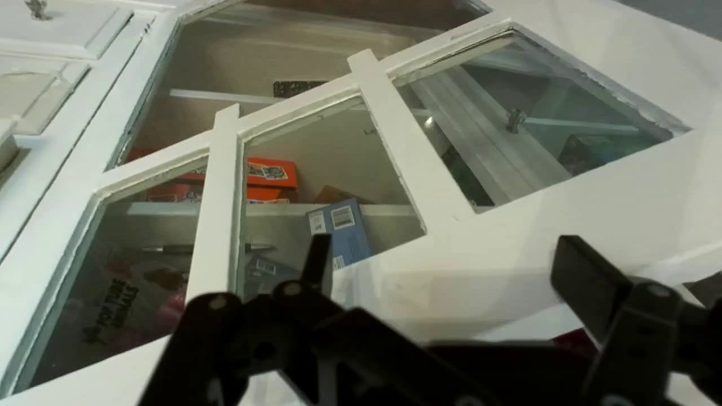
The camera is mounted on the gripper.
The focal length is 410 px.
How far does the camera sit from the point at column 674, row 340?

8.9 cm

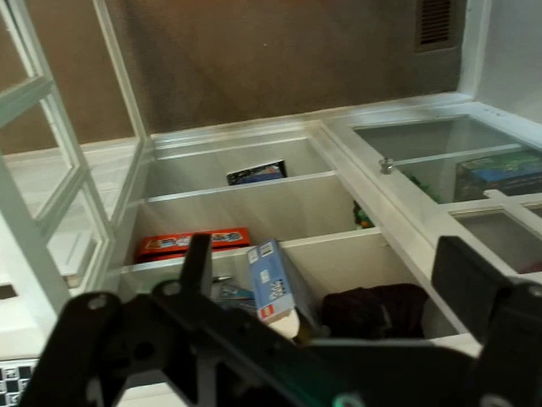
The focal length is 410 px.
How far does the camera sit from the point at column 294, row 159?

131.0 cm

